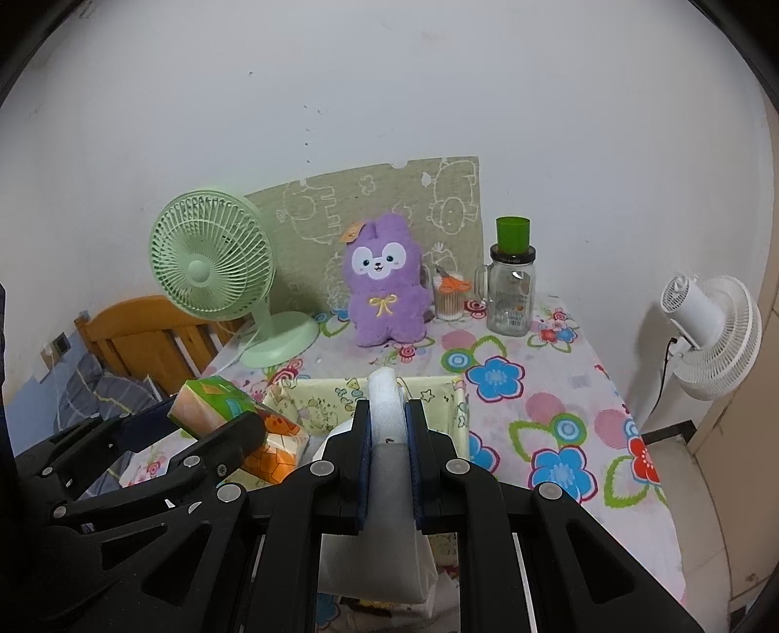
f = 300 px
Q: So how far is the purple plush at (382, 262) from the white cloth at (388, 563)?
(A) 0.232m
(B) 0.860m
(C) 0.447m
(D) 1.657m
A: (C) 0.447m
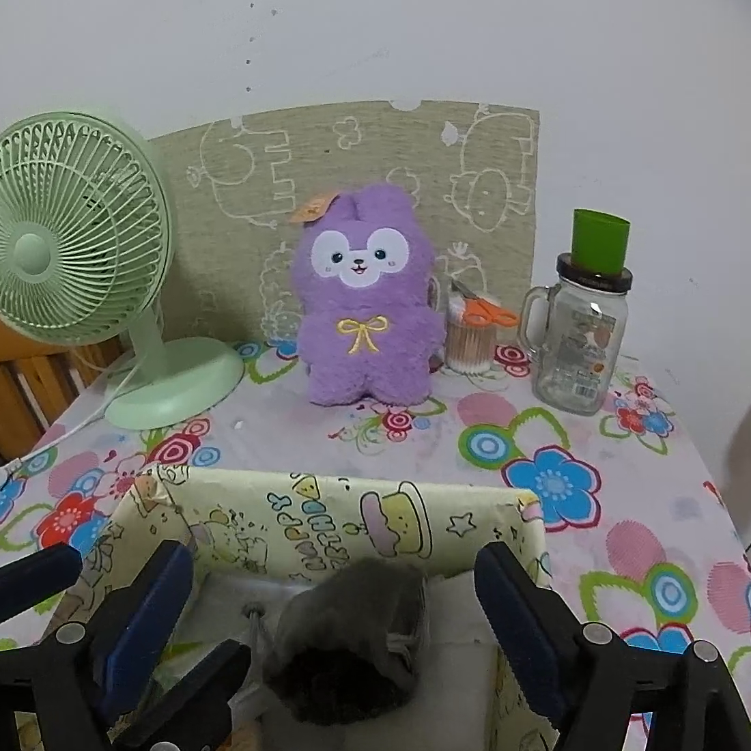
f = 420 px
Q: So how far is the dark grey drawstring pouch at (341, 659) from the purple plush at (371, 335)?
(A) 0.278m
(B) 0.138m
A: (A) 0.278m
